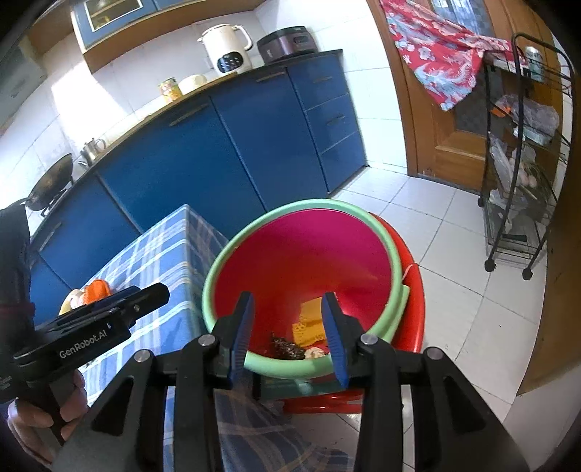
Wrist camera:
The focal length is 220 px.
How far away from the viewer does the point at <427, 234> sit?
83.1 cm
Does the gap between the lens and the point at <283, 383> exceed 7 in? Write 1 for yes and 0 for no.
1
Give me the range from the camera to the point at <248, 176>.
86.6 cm
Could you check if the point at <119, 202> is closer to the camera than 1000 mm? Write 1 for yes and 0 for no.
1
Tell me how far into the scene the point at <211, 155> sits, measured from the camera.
73.4 cm
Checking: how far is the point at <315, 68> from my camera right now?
83.6 cm
